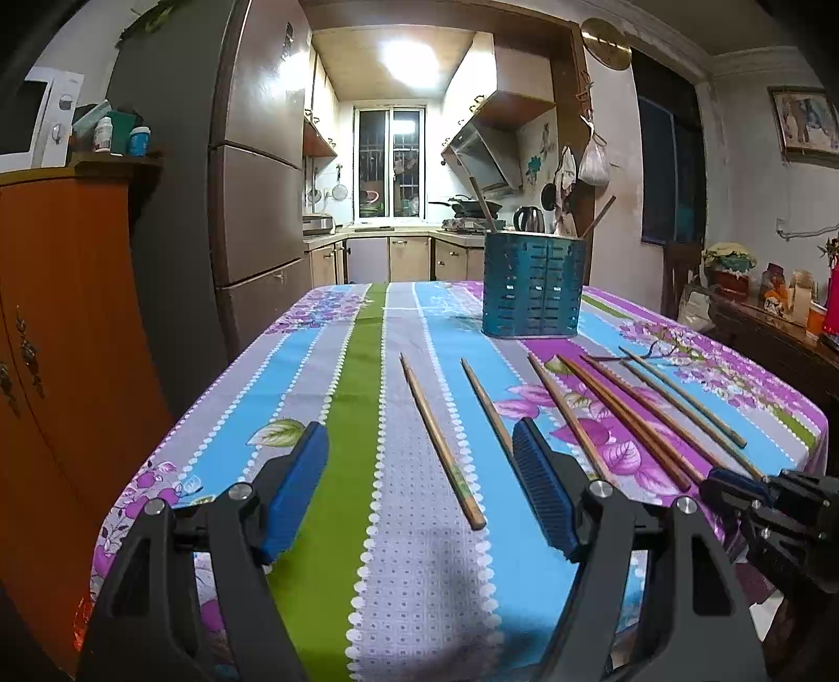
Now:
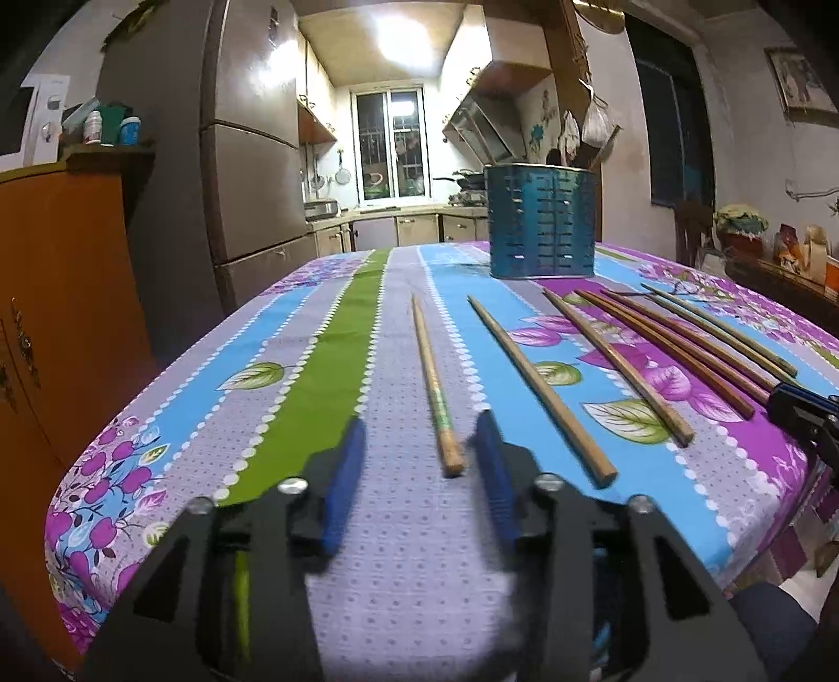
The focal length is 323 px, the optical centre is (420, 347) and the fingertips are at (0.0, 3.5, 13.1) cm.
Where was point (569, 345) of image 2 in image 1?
[545, 420]
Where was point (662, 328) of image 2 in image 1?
[628, 401]
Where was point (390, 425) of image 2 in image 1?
[404, 495]
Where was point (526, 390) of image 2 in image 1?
[510, 471]
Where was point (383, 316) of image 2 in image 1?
[388, 377]
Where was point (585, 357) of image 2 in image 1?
[557, 432]
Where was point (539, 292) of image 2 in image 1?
[524, 357]
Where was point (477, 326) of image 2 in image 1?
[470, 396]
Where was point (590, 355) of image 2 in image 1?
[561, 430]
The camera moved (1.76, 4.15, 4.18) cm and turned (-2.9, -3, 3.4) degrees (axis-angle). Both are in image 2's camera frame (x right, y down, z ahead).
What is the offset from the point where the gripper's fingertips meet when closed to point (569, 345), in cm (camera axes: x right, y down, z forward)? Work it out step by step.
Match in image 1: (545, 420)
Lens distortion: too large to triangulate
Depth ≈ 19.8 cm
Right of the camera ≈ 9.9 cm
Down from the camera ≈ -0.1 cm
From the fingertips = (right, down, depth) − fingertips = (9.9, -0.1, 19.8) − (0.0, 3.5, 13.1) = (9.9, -3.6, 6.7) cm
Is that point where the fingertips would close? no
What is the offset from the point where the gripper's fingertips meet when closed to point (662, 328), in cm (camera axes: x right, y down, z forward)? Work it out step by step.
Match in image 1: (628, 401)
Lens distortion: too large to triangulate
Depth ≈ 19.5 cm
Right of the camera ≈ 18.4 cm
Down from the camera ≈ -1.5 cm
From the fingertips = (right, down, depth) − fingertips = (18.4, -1.5, 19.5) − (0.0, 3.5, 13.1) = (18.4, -5.0, 6.4) cm
Is that point where the fingertips would close? no
